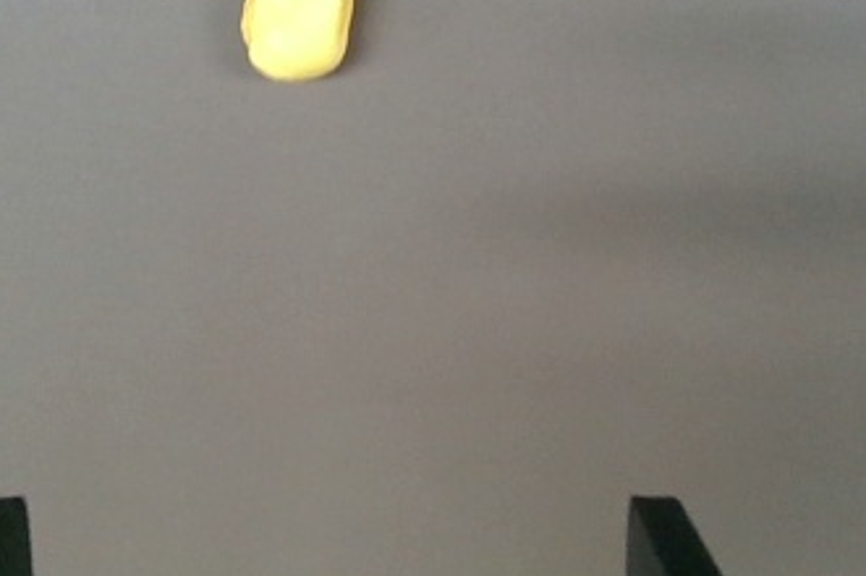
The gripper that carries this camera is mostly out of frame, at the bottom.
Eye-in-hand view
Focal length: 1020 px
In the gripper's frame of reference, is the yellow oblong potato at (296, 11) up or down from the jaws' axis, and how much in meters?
0.117m up

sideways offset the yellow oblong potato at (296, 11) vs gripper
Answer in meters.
0.040m to the left

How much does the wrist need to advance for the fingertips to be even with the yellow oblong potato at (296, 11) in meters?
0.365m

